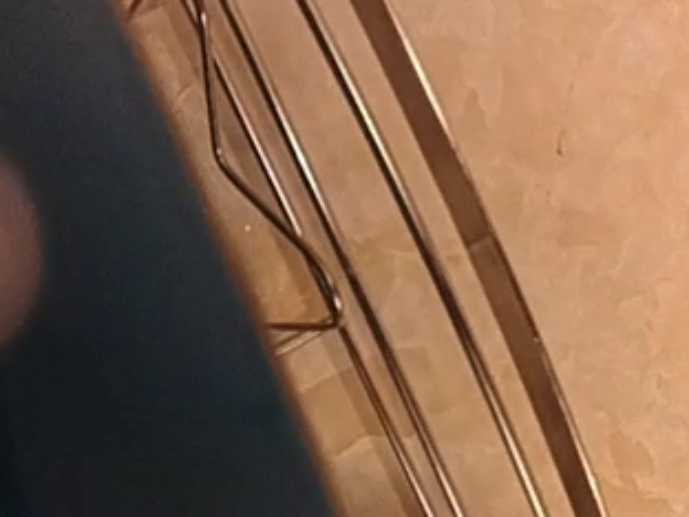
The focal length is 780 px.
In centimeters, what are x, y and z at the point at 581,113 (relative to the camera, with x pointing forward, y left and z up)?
(27.0, -8.5, 5.3)

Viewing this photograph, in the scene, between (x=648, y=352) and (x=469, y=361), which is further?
(x=648, y=352)

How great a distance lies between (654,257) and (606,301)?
0.092 feet

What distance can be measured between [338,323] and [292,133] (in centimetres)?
6.1

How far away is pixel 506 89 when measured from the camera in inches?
10.30

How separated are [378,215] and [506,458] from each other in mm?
96

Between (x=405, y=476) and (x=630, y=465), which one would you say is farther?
(x=630, y=465)

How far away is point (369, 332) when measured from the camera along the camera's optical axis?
0.249 meters

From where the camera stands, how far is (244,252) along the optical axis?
238 millimetres

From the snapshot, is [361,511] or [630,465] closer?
[361,511]

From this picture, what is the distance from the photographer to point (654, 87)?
0.280 metres

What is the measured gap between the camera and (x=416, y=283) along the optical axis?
9.95 inches

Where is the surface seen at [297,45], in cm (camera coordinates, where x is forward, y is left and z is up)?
(24.1, 1.5, 6.7)

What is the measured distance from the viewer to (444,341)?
0.840 ft

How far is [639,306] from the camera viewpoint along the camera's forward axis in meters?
0.278

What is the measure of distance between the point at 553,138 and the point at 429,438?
0.369 feet

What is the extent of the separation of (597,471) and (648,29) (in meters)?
0.169

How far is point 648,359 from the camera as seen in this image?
0.919ft

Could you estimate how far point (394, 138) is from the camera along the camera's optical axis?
25.0 centimetres

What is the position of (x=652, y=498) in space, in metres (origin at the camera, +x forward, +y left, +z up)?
(0.283, -0.123, -0.093)

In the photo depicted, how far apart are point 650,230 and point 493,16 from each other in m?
0.098
